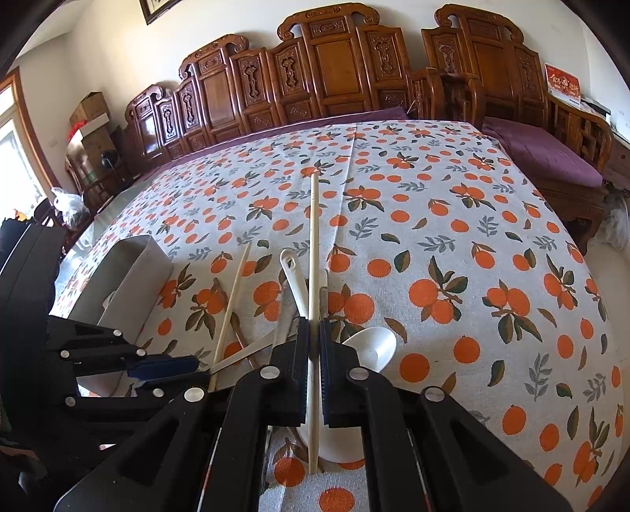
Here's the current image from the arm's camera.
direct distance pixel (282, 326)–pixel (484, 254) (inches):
7.8
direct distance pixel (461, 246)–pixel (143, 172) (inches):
85.6
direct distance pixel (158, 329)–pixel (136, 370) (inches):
4.2
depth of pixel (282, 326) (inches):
7.6
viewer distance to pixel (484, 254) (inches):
7.5
